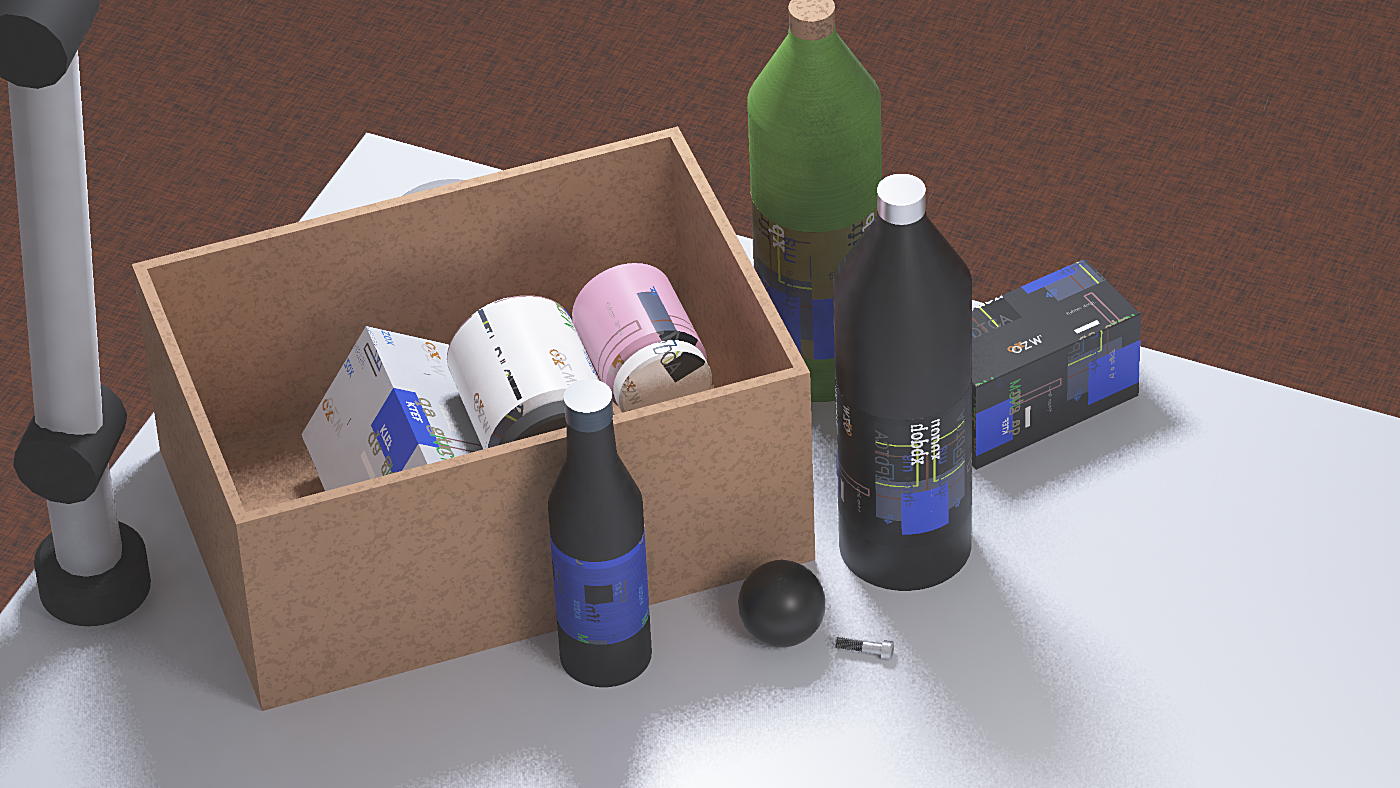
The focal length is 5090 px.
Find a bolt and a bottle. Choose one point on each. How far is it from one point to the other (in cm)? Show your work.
Bolt: pixel (867, 646), depth ≈ 329.5 cm
Bottle: pixel (903, 397), depth ≈ 322.4 cm
Gap across the image ≈ 16.2 cm
Depth gap = 329.5 - 322.4 = 7.1 cm
Total distance = sqrt(gap across the image^2 + depth gap^2) = sqrt(16.2^2 + 7.1^2) = 17.7 cm
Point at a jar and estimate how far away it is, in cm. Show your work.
Location: (640, 337)
Edge pixels: (592, 362), (686, 315)
Apparent size = sqrt((686 - 592)^2 + (362 - 315)^2) = 105 px
True size ≈ 6.8 cm
Distance = focal length * true size / apparent size = 5090 * 6.8 / 105 = 329.6 cm
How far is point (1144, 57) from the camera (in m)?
4.798
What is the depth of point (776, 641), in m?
3.285
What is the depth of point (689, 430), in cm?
324.9
